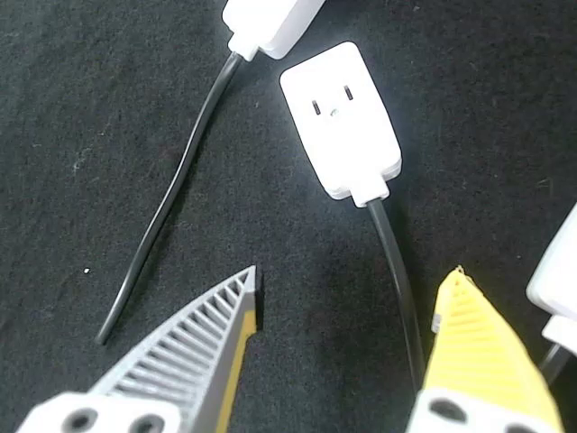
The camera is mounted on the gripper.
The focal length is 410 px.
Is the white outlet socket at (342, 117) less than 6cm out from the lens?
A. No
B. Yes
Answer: A. No
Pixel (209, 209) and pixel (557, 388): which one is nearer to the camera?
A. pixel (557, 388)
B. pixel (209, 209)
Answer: A. pixel (557, 388)
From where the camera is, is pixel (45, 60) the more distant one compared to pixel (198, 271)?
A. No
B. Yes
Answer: B. Yes
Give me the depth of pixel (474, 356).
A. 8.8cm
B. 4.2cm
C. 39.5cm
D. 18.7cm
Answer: A. 8.8cm
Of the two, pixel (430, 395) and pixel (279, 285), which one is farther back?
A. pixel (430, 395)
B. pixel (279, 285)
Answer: B. pixel (279, 285)
